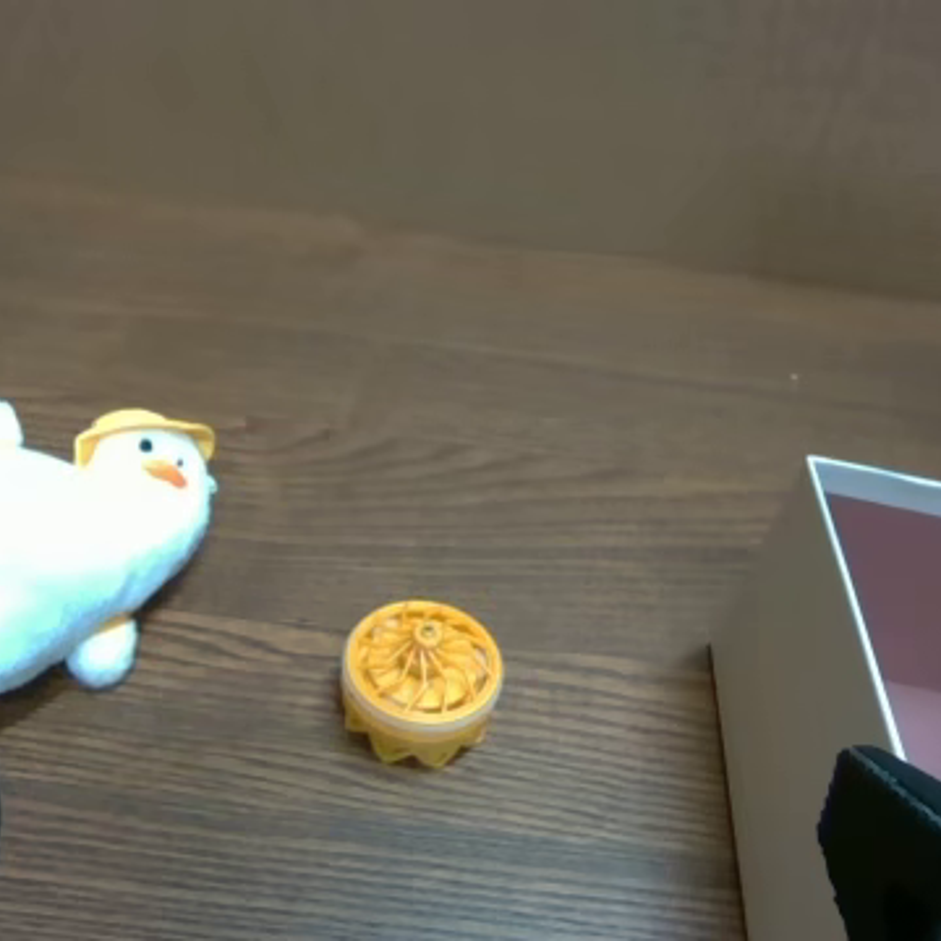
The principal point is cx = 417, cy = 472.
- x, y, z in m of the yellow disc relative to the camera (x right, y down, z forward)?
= [0.002, 0.059, 0.275]
